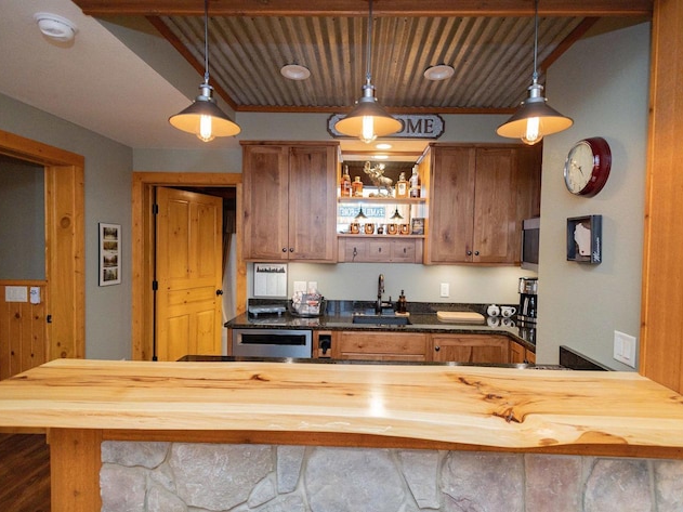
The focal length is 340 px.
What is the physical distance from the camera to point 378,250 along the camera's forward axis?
3.16 meters

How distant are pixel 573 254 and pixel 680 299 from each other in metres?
0.58

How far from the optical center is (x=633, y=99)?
1384mm

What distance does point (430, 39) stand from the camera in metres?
2.00

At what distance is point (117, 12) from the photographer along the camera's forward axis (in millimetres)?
1445

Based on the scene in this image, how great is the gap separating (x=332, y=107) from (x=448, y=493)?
9.42 feet

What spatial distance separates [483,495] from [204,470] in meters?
0.88

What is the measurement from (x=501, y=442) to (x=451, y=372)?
0.35m

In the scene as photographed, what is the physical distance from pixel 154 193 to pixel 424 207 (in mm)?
2683

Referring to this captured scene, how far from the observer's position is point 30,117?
7.55 ft

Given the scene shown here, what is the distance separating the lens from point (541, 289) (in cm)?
202

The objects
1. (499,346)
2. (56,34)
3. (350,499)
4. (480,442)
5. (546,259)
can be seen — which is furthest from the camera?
(499,346)

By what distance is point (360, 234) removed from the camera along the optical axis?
3.15 meters

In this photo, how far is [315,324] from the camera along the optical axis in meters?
2.84

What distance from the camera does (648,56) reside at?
1.32m

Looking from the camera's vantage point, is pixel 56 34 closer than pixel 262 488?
No

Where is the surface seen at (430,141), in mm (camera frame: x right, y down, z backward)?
(787, -1017, -3041)

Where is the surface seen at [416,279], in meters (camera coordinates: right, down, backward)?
(0.73, 0.23, -3.36)

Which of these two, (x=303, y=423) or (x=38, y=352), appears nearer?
(x=303, y=423)

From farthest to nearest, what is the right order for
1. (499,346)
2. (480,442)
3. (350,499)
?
(499,346) > (350,499) > (480,442)

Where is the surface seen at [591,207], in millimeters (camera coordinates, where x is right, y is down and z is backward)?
(1168, -228, -1600)

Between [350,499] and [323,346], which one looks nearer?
[350,499]

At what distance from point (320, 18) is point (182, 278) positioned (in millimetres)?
2961
